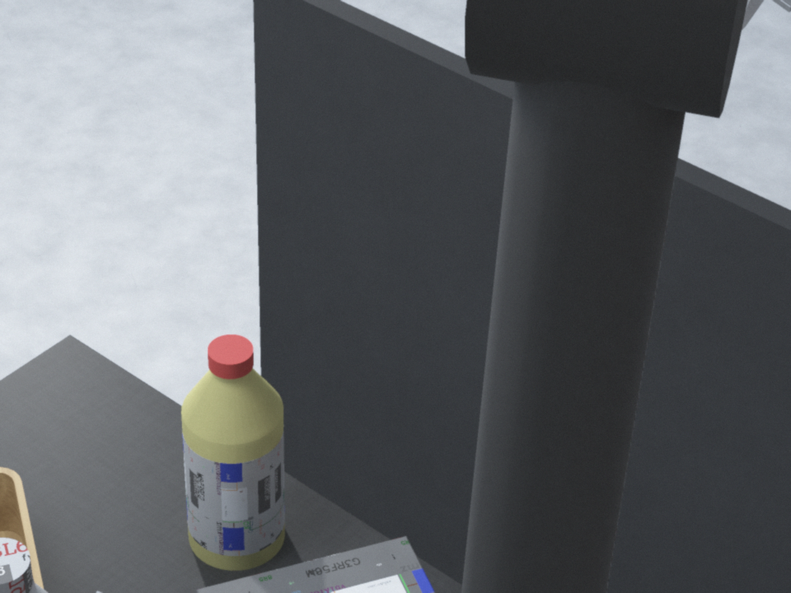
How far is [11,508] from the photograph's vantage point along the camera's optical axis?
130.7 centimetres

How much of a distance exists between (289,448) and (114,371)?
1.214 feet

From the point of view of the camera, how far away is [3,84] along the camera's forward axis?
3.16 metres

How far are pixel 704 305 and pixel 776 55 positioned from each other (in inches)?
81.15

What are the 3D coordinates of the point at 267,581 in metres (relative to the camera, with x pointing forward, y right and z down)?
(1.189, -0.082, 0.181)

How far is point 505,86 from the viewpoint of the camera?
1384 millimetres

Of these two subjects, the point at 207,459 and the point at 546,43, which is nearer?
the point at 546,43

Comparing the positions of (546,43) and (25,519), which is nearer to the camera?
(546,43)

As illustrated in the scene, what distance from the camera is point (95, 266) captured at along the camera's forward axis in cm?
279.4

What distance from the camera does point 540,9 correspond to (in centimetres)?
59.1

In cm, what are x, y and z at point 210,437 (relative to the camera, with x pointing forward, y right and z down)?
(122.8, -12.2, 9.3)

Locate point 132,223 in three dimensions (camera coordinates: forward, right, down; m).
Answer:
(2.877, -0.406, -0.112)

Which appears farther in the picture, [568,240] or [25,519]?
[25,519]

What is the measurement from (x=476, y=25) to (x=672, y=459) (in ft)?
2.93

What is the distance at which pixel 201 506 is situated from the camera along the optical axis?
127.5 cm

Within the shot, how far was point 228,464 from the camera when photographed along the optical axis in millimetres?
1239

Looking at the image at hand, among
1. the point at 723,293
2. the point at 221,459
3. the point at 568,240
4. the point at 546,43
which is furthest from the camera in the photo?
the point at 723,293

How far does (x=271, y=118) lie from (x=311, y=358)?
9.76 inches

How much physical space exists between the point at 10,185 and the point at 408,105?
1617 mm

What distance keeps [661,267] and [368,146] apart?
0.28 metres

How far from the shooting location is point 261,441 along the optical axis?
1236 millimetres

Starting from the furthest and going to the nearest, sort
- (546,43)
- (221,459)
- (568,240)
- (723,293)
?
(723,293) → (221,459) → (568,240) → (546,43)

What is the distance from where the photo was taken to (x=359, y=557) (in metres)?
1.21
